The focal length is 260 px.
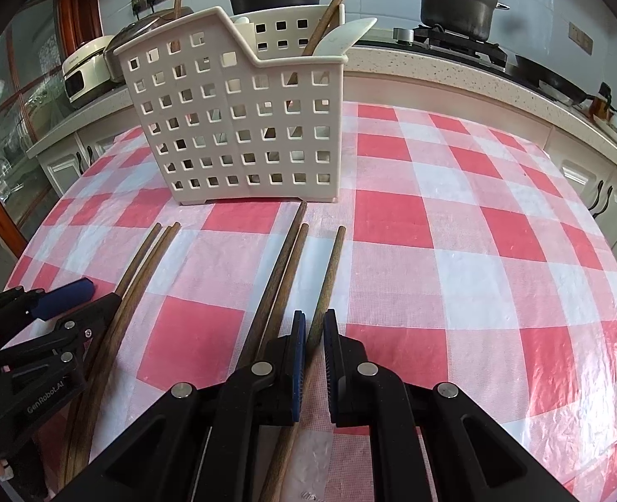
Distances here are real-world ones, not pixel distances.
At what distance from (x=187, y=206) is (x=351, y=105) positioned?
11.25 inches

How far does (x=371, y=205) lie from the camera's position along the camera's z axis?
0.189m

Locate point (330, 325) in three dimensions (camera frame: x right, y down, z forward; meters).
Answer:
(0.010, 0.032, 0.108)

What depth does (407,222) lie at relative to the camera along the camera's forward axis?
176 millimetres

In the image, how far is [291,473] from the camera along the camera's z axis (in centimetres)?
8.2

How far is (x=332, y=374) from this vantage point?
0.080m

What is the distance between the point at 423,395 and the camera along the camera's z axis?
7.0cm

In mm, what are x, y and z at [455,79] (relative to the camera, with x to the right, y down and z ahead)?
(217, -260, 275)

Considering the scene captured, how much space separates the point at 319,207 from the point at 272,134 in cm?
6.5

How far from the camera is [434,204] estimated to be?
188 millimetres

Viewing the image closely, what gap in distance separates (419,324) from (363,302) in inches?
1.33

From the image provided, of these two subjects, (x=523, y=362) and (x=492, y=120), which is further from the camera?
(x=492, y=120)

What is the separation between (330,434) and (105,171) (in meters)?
0.435

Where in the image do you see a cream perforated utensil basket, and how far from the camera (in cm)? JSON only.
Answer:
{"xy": [237, 119], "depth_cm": 14.1}

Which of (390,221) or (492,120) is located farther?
(492,120)

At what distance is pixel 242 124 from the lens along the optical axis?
145 mm

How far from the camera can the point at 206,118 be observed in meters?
0.141

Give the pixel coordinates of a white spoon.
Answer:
(342, 33)

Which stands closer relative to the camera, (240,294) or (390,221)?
(240,294)
